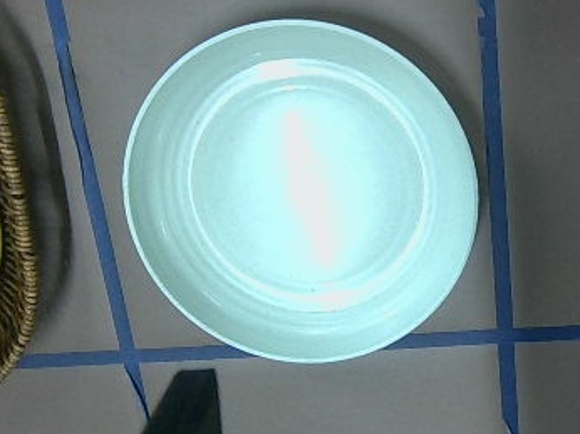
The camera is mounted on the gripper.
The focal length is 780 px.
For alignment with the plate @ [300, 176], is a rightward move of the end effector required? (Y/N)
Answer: N
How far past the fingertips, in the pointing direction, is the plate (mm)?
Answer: 288
